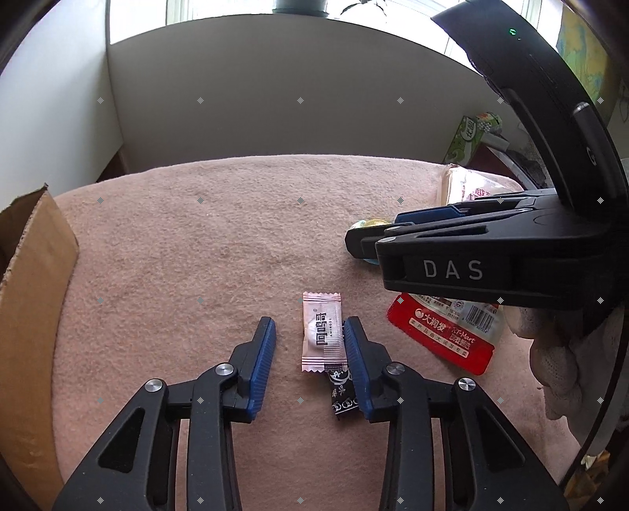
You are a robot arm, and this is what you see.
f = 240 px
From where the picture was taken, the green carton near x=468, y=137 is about 64.1 cm away.
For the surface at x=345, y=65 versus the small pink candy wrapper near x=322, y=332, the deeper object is the surface at x=345, y=65.
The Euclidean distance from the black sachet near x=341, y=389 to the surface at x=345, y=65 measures 68.9 cm.
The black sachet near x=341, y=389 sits 10.4 cm from the camera.
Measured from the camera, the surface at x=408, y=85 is 53.7 cm away.
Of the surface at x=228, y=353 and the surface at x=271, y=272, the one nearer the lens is the surface at x=228, y=353.
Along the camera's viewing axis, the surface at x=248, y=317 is 12.7 cm out.
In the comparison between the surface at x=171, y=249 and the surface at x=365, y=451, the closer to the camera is the surface at x=365, y=451.
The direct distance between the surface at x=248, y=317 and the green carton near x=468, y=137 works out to 91.6 cm.
